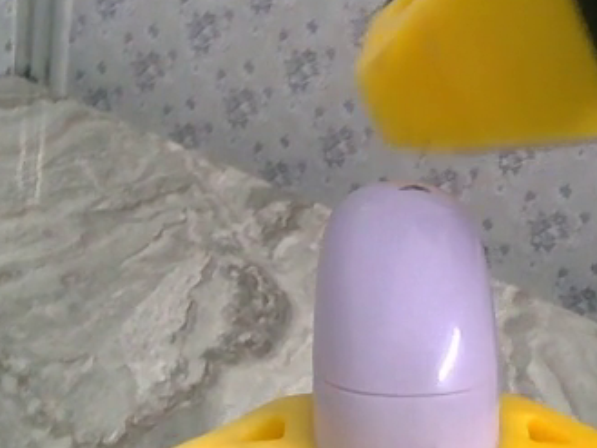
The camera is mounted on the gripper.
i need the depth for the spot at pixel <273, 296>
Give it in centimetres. 56.6 centimetres
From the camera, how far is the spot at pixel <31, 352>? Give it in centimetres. 47.2 centimetres
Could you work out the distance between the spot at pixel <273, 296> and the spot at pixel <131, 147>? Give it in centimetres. 24.4 centimetres
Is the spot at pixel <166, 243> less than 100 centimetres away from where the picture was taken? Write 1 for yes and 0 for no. 1
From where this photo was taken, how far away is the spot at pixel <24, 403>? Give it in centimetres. 43.9 centimetres
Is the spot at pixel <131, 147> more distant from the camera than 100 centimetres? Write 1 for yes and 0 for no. 0
